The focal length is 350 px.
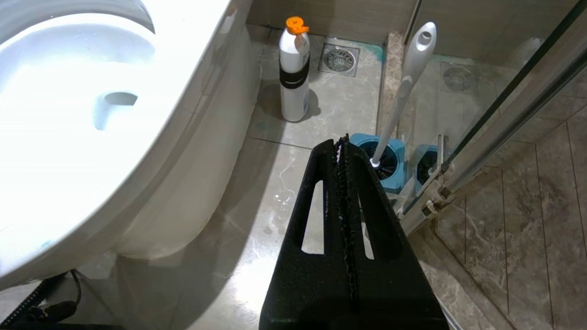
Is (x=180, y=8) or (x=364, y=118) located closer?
(x=180, y=8)

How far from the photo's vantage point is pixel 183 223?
68.8cm

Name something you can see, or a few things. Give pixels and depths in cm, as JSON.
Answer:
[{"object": "orange cap", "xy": [294, 26], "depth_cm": 60.9}]

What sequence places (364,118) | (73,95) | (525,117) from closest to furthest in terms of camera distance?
(525,117) → (73,95) → (364,118)

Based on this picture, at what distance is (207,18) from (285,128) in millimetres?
448

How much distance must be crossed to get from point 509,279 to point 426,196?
1.104 feet

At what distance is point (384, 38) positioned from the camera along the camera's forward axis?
963mm

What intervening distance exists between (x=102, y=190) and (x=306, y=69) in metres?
0.491

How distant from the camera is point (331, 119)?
2.838 feet

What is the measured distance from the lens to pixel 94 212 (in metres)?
0.329

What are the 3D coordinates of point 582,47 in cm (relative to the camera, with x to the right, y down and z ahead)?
(19.1, -7.8, 22.1)

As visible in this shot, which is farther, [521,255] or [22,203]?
[521,255]

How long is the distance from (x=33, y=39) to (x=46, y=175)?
20.3 centimetres

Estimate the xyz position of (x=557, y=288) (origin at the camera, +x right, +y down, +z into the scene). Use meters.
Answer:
(0.502, 0.235, 0.633)

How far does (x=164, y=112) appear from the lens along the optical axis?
1.215ft

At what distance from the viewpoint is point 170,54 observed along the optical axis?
40.2 cm

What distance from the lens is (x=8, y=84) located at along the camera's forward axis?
50.6 centimetres

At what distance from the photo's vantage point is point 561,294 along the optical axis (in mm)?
626
